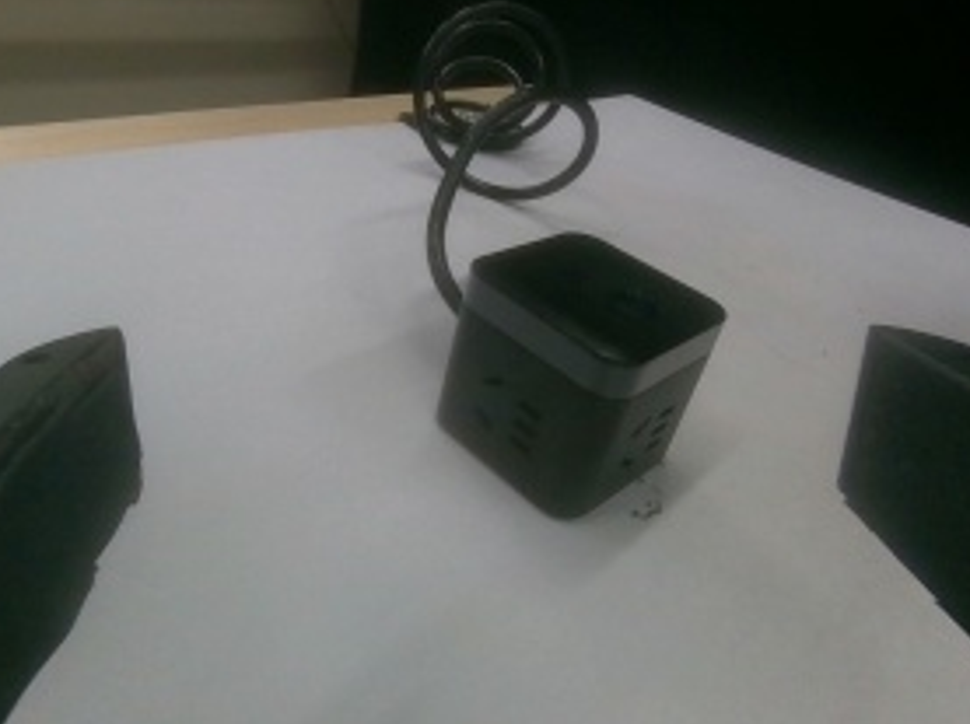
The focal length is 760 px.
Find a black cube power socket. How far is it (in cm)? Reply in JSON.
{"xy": [586, 334], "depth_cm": 19.6}
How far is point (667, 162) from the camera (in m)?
0.52
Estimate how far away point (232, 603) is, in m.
0.18
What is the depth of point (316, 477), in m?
0.22
